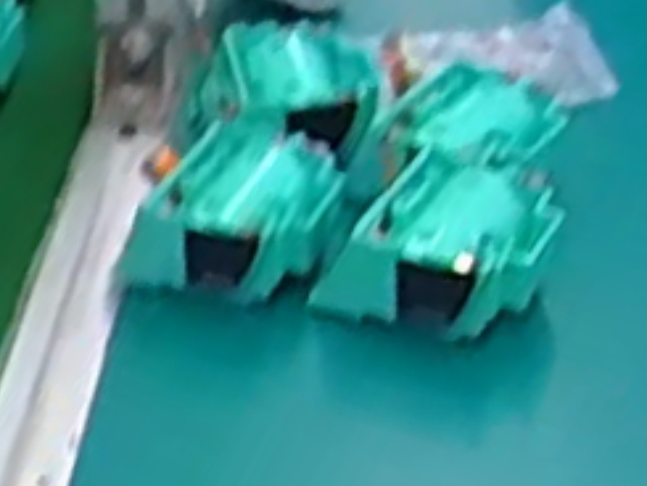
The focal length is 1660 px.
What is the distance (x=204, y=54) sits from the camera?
2.490ft

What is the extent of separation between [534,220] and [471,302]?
0.05 m

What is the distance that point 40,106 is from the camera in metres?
0.87

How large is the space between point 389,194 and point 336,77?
97 millimetres

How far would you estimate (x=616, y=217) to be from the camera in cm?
113.1

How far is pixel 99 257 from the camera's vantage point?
0.68 metres

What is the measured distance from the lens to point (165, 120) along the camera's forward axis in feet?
2.55

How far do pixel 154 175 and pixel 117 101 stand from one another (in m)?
0.13

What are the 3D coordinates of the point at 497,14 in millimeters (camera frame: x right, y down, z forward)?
(112, -149, 1105)

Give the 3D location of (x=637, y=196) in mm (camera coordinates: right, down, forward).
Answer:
(205, -31, 1129)

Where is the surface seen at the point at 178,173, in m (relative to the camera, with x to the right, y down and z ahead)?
(-0.059, -0.028, 0.668)

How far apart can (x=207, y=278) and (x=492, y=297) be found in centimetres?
11.0

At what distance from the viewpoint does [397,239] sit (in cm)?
62.3

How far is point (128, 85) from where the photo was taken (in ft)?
2.58

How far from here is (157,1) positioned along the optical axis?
2.608ft

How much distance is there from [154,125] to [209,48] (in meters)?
0.05

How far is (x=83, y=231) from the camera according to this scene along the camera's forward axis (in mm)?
694
